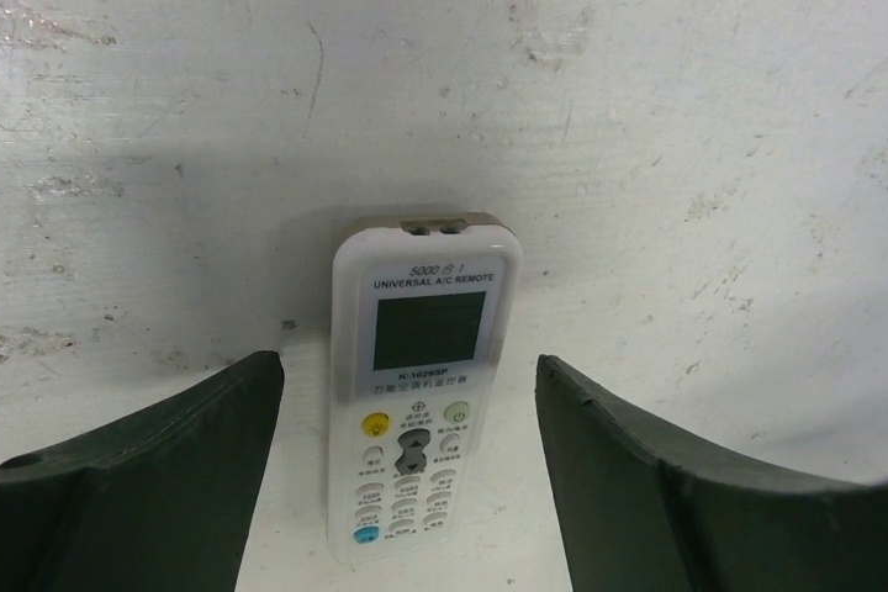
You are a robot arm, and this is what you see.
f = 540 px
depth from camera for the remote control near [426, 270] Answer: 13.1 centimeters or so.
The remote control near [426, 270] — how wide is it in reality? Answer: Around 4.8 centimeters across.
